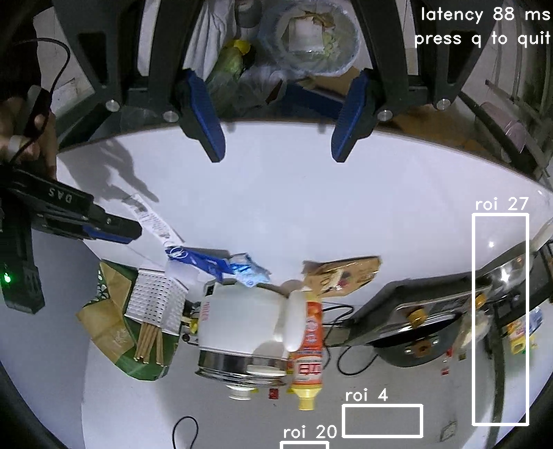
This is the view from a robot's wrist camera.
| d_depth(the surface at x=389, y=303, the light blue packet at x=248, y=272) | 8.5 centimeters |
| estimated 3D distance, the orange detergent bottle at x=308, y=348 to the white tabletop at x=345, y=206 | 26.0 centimeters |
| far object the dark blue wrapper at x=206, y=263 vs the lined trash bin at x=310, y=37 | The lined trash bin |
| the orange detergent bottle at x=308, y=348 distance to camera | 31.2 centimeters |
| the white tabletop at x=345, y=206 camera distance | 21.8 centimeters |
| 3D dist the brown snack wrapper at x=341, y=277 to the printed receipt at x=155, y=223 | 28.2 centimeters |
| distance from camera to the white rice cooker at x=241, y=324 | 30.0 centimeters |
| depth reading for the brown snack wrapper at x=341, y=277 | 30.0 centimeters |
